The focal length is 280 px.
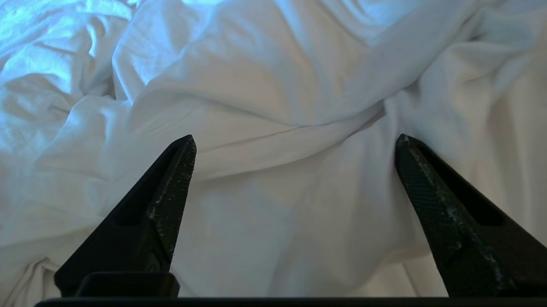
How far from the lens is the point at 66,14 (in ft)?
0.877

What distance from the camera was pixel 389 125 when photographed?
121 mm

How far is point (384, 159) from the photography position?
115 millimetres

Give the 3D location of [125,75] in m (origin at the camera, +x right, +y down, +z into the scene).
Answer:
(-0.124, -0.066, 0.231)

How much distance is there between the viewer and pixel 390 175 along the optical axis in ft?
0.374

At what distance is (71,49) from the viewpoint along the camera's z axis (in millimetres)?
243

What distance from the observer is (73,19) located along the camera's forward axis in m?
0.262

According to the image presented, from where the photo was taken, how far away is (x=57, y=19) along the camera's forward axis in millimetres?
264

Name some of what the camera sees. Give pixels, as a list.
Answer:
- duvet [273,85]

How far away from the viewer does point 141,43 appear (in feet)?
0.799
